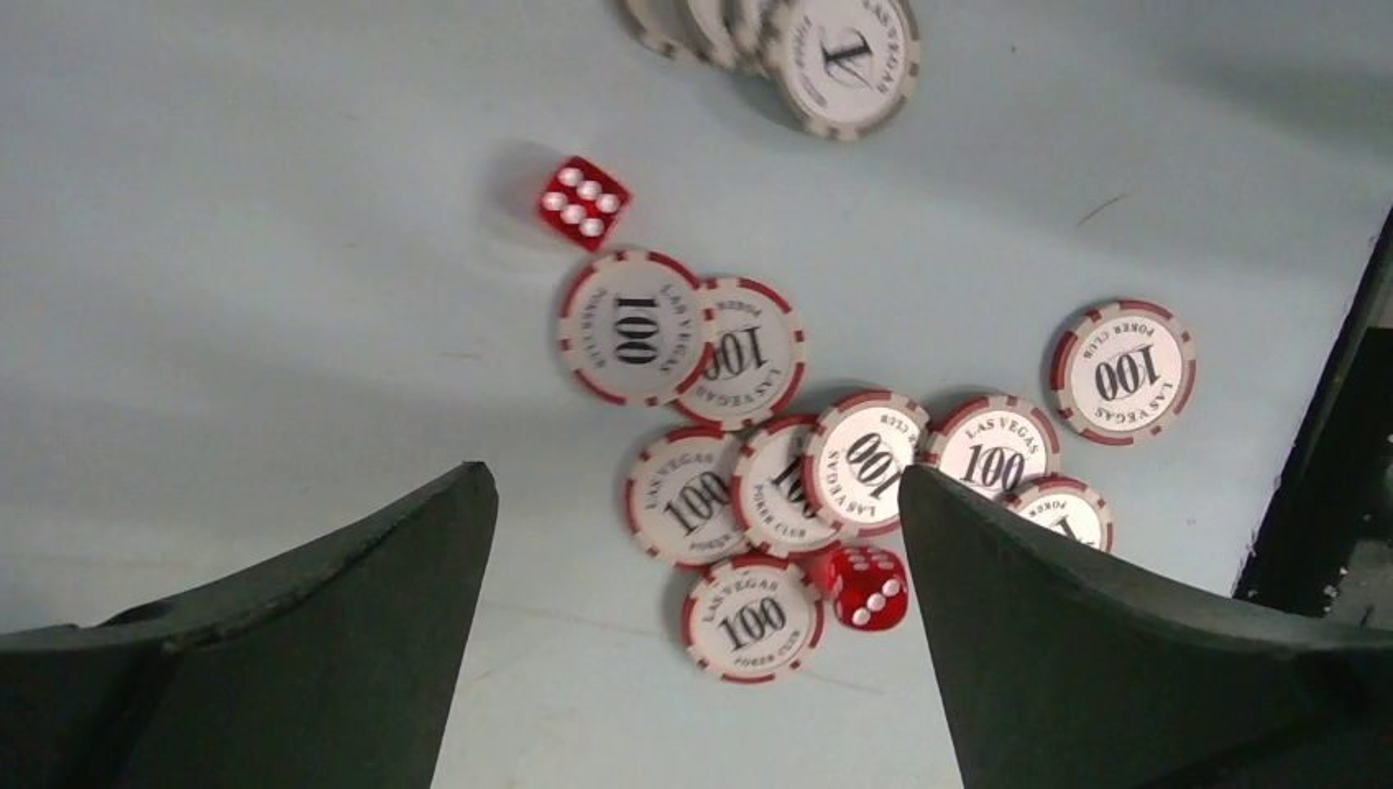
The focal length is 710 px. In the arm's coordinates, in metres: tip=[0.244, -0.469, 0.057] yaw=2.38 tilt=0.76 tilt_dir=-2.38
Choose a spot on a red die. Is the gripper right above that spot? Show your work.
Red die: pixel (582, 201)
Going straight down, the gripper lands at: (684, 444)
Error right in the picture: about -0.024 m
Error up in the picture: about 0.060 m
Picture right, in the arm's axes = (cos(yaw), sin(yaw)) = (cos(2.38), sin(2.38)) = (-0.724, 0.690)
Picture up, in the arm's axes = (-sin(yaw), cos(yaw)) = (-0.690, -0.724)
Move = error right * picture right + error up * picture up = -0.024 * (-0.724, 0.690) + 0.060 * (-0.690, -0.724) = (-0.024, -0.060) m
New position = tip + move = (0.244, -0.469) + (-0.024, -0.060) = (0.220, -0.529) m
Distance to move = sqrt((-0.024)^2 + (-0.060)^2) = 0.065 m
Lined up (within 0.02 m)? 0.065 >= 0.02, so no
